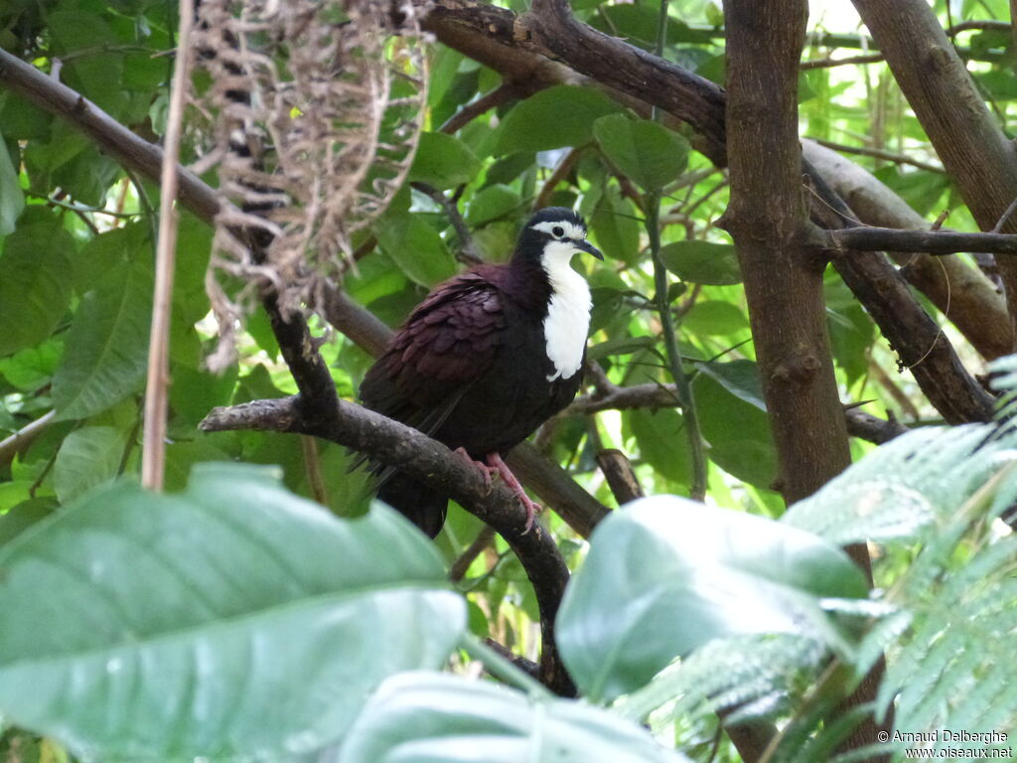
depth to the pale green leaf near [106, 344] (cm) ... 115
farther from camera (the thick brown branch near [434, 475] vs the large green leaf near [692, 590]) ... thick brown branch
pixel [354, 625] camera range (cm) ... 62
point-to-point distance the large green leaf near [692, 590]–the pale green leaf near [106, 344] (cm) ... 64
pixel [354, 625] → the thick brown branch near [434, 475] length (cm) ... 42
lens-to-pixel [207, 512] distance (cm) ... 62
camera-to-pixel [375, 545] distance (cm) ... 62
